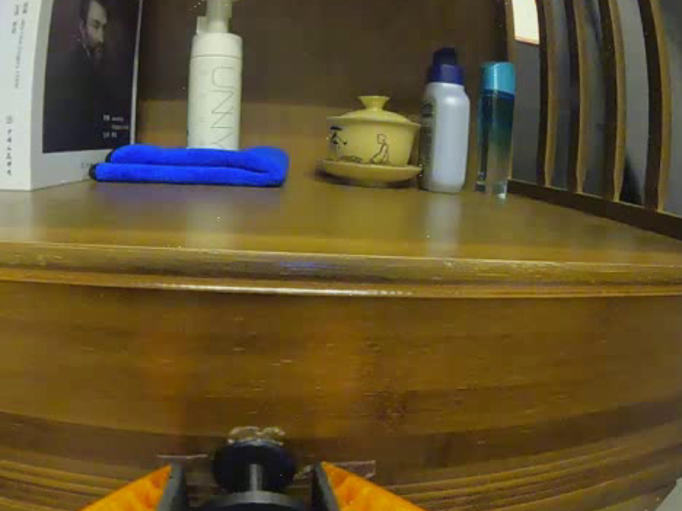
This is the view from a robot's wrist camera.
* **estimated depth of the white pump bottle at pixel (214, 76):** 344 mm
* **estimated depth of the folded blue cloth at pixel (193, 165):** 322 mm
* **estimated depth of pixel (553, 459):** 173 mm
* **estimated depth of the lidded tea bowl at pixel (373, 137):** 360 mm
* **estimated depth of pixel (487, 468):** 167 mm
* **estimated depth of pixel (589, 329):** 161 mm
